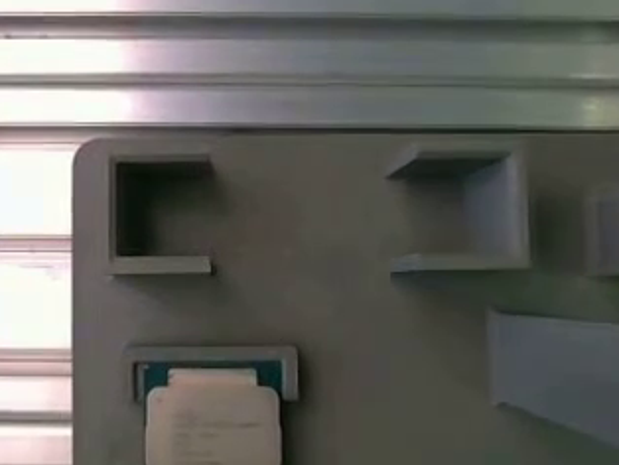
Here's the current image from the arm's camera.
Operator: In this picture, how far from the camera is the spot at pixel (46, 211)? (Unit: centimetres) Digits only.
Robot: 26.7
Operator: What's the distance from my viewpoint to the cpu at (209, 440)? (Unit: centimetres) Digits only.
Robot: 24.7
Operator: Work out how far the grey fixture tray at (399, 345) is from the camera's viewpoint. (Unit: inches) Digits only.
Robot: 10.7
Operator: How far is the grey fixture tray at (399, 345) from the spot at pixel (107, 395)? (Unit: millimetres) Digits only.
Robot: 100
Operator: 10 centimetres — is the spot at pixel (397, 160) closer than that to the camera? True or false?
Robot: false
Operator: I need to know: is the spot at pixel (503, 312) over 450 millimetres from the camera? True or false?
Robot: false
